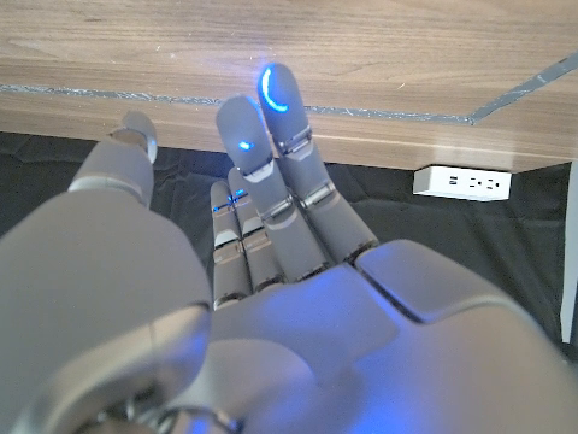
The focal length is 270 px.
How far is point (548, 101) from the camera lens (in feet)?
0.89

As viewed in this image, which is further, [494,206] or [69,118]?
[494,206]

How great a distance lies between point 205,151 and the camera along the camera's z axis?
594 mm

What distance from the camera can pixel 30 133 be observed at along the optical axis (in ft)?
1.88

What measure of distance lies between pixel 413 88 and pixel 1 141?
0.89 metres

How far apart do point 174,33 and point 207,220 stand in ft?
1.33

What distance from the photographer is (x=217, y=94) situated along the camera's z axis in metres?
0.31

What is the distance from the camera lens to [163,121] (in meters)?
0.42

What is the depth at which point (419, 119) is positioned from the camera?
0.34 meters

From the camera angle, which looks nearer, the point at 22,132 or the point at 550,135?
the point at 550,135

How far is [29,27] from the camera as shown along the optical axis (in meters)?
0.21

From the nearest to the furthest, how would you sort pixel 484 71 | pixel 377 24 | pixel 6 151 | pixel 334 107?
pixel 377 24
pixel 484 71
pixel 334 107
pixel 6 151

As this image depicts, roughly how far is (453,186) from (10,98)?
74.8 centimetres

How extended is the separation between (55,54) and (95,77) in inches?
1.71

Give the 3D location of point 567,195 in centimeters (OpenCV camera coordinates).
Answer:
(48.2, -3.3, 52.2)

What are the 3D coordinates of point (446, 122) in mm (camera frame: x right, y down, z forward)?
(181, -101, 336)

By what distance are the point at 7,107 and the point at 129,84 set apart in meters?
0.32

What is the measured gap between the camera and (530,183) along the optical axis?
1.787ft

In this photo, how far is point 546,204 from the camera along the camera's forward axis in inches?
21.25

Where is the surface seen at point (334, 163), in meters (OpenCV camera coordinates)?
(0.092, -0.103, 0.584)

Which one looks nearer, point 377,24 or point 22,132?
point 377,24

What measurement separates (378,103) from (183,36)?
0.655 feet

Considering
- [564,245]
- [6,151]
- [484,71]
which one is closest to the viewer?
[484,71]
